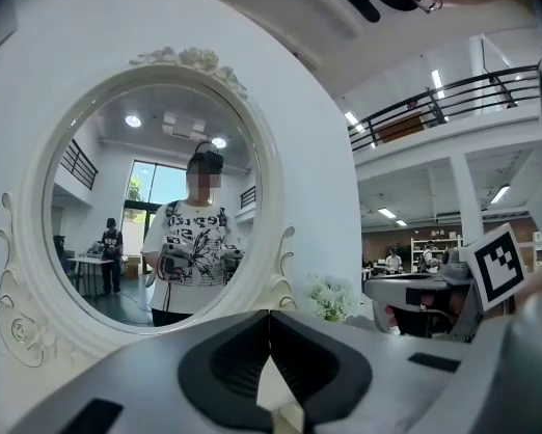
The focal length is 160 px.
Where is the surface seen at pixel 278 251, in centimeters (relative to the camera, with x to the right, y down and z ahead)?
(1.8, 7.9, 34.9)

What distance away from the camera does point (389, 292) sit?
0.147m

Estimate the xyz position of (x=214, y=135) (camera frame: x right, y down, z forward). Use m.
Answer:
(-0.135, -0.200, 0.352)

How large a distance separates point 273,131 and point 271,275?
407mm

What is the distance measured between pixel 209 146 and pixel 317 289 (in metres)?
0.437

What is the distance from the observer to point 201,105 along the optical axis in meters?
0.335

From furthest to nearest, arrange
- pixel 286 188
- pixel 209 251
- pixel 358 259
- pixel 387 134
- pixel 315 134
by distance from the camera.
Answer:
pixel 387 134 → pixel 358 259 → pixel 315 134 → pixel 286 188 → pixel 209 251

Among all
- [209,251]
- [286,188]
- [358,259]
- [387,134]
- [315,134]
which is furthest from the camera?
[387,134]

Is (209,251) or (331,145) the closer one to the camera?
(209,251)

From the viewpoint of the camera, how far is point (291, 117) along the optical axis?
1.729 ft

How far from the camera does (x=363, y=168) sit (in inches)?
104.24

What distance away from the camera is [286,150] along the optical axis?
0.473 m

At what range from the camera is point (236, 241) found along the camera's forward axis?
332 millimetres

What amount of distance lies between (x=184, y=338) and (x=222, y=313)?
232 millimetres

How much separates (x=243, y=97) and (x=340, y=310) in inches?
22.65

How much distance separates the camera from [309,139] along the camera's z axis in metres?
0.579

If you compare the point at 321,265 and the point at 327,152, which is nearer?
the point at 321,265

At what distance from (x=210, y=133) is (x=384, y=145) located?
2.997 metres

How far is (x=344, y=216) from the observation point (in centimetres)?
67.2

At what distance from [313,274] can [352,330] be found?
1.356 ft

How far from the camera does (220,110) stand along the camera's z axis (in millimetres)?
355

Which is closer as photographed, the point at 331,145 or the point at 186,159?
the point at 186,159

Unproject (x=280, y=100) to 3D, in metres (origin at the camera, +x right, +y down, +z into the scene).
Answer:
(0.035, -0.427, 0.510)
